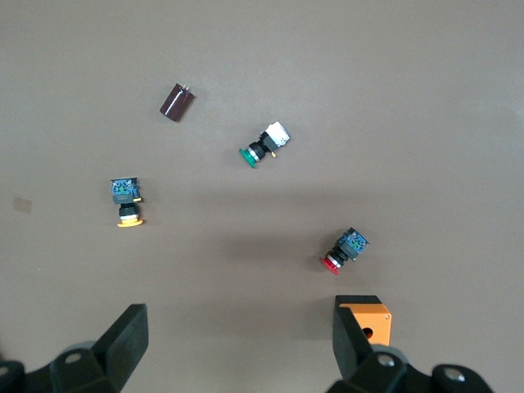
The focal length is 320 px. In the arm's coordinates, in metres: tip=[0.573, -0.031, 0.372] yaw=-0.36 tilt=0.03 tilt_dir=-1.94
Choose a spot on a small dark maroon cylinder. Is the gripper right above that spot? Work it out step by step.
Small dark maroon cylinder: at (178, 100)
Where the gripper would land: (255, 201)
Error right in the image ≈ -0.113 m
Error up in the image ≈ 0.161 m
Image right, in the arm's axes = (cos(yaw), sin(yaw)) = (cos(-0.36), sin(-0.36)) = (0.936, -0.352)
Image up, in the arm's axes = (-sin(yaw), cos(yaw)) = (0.352, 0.936)
Move = error right × image right + error up × image up = -0.113 × (0.936, -0.352) + 0.161 × (0.352, 0.936) = (-0.049, 0.190) m
Goal = tip + move = (0.573, -0.031) + (-0.049, 0.190) = (0.524, 0.159) m
Length of the move = √((-0.049)² + 0.190²) = 0.196 m
Lined up (within 0.02 m)? 0.196 ≥ 0.02, so no
